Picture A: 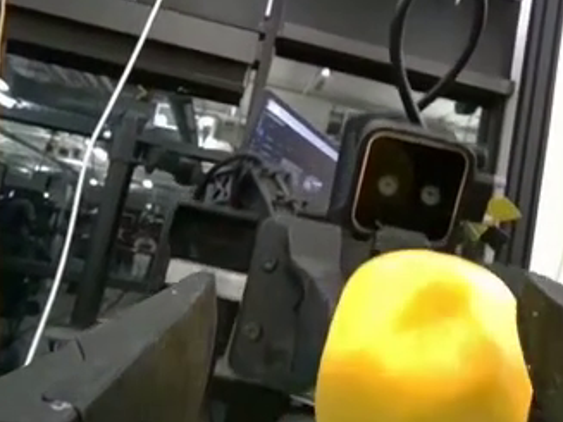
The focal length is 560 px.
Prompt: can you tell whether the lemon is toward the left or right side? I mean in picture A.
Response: Right

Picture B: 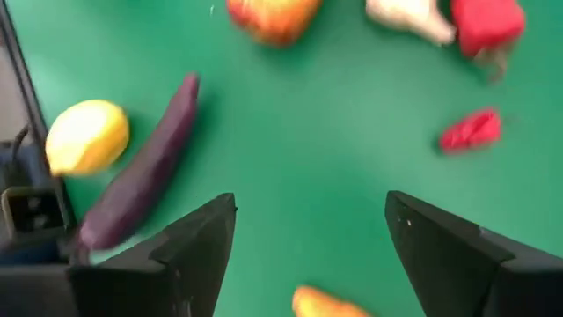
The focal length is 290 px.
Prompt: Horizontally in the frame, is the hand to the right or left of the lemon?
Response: Right

